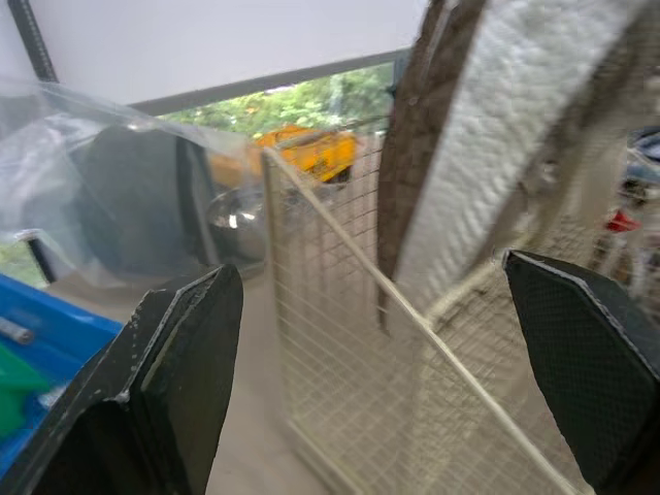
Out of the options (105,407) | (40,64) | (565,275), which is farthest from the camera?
(40,64)

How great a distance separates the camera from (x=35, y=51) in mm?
625

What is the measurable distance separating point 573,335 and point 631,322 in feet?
0.03

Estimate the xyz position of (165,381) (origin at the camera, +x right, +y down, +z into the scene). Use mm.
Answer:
(-24, 19, 58)

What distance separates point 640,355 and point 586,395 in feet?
0.05

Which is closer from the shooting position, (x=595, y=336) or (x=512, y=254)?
(x=595, y=336)

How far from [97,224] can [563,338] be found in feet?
1.27

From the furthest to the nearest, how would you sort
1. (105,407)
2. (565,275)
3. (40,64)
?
(40,64) → (565,275) → (105,407)

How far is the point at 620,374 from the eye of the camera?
0.06 metres

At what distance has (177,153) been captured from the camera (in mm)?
359

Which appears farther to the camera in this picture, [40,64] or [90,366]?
[40,64]

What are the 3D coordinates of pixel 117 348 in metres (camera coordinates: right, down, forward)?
(-0.033, 0.015, 0.061)

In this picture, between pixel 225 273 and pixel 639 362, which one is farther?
pixel 225 273

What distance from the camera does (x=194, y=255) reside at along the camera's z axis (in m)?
0.40

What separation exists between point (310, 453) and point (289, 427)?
0.91 inches

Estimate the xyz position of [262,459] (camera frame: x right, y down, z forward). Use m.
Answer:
(-0.046, 0.137, 0.262)

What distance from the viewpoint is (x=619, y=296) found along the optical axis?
2.77 inches

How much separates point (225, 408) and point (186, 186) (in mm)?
319

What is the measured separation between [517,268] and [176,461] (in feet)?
0.27

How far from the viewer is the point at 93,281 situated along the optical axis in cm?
39.7

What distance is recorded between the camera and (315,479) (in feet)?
0.82

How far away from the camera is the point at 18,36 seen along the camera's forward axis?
61.0cm

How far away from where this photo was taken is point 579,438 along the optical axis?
7.3 centimetres
